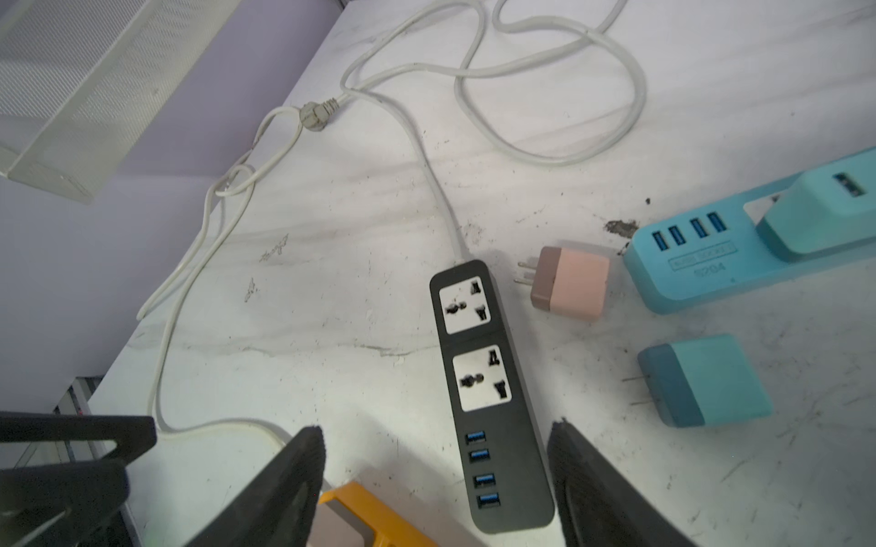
**In the horizontal range covered by the black power strip and the teal plug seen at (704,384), is the black power strip at the right or left end?
A) right
B) left**
B

**Because of the teal plug, which side of the frame is the safe lane, right or left?
A) left
B) right**
A

**If the black power strip switched sides relative to the gripper, would it end up on the camera's left?
A) yes
B) no**
A

